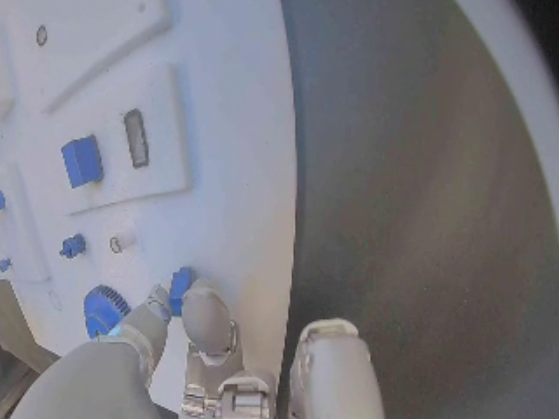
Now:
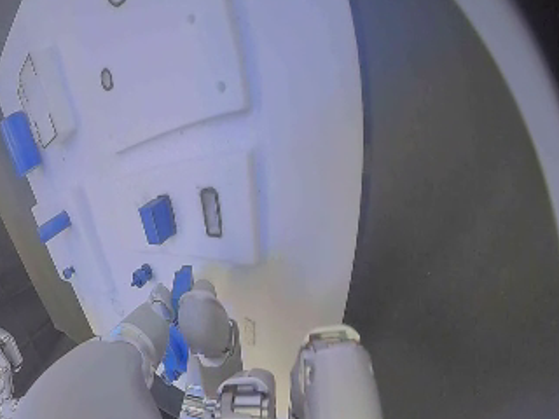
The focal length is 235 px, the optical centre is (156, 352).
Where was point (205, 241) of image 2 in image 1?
[132, 176]
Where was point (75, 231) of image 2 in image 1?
[10, 211]
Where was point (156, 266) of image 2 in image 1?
[87, 231]
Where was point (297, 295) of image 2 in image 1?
[238, 216]
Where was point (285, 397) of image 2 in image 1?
hidden
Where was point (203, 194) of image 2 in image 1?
[127, 120]
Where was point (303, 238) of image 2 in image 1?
[236, 142]
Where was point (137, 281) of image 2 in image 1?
[66, 251]
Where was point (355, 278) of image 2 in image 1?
[302, 176]
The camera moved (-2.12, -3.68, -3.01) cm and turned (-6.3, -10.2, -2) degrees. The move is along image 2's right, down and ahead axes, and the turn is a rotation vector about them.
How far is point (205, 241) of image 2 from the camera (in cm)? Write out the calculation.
Match in image 1: (132, 176)
Lens distortion: too large to triangulate
Depth by eye ≈ 14.0 cm
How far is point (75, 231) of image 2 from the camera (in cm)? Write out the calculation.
Match in image 1: (10, 211)
Lens distortion: too large to triangulate
Depth by eye ≈ 24.3 cm
